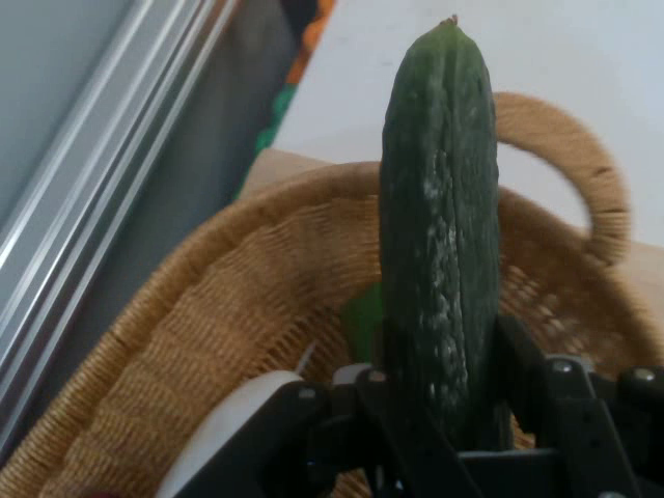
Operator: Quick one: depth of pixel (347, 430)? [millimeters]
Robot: 133 mm, roughly.
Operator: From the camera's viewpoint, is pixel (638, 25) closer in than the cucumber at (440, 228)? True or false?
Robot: false
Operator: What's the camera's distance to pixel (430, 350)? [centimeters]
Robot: Estimated at 15.4 cm.
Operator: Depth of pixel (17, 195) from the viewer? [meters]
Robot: It's 0.393 m away.
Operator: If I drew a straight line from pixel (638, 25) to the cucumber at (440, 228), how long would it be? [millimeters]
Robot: I'd say 386 mm.
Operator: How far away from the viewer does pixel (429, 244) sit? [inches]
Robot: The camera is 6.1 in from pixel (429, 244).
